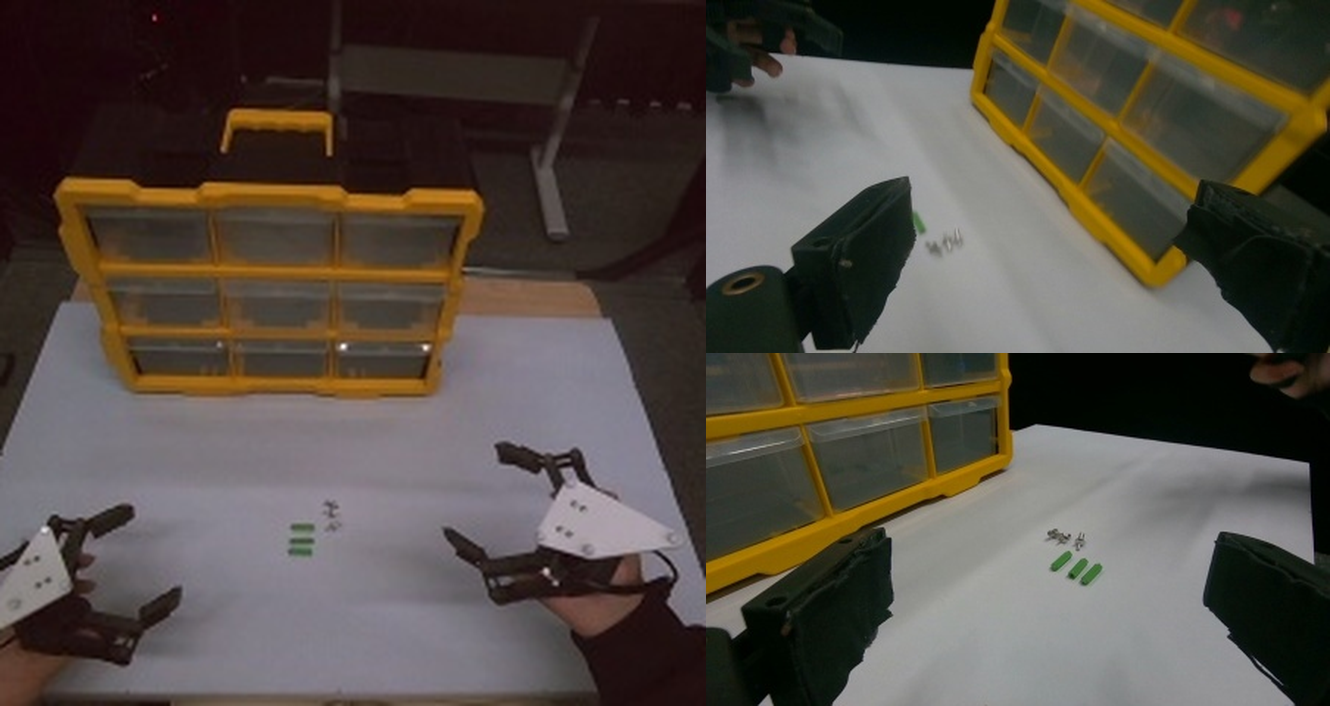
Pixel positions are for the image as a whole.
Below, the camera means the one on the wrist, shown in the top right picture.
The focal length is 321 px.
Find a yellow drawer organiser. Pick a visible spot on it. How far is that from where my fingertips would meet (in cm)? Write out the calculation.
Where the fingertips would meet: at (1042, 200), depth ≈ 11.2 cm
Yellow drawer organiser: at (1148, 110), depth ≈ 30.5 cm
Ahead = object depth − fingertip depth = 30.5 − 11.2 = 19.3 cm
Right of the fingertips ≈ 11.7 cm
Down from the fingertips ≈ -7.1 cm
Straight-line distance = √(ahead² + right² + down²) = √(19.3² + 11.7² + (-7.1)²) = 23.7 cm
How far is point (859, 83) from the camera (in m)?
0.470
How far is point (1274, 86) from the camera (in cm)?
23.2
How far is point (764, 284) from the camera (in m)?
0.057
